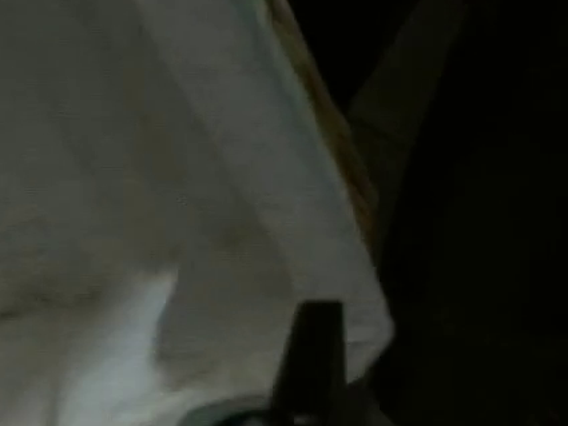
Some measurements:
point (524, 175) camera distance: 76.6 cm
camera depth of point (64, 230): 42.5 cm
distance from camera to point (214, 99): 27.6 cm
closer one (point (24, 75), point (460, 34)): point (24, 75)
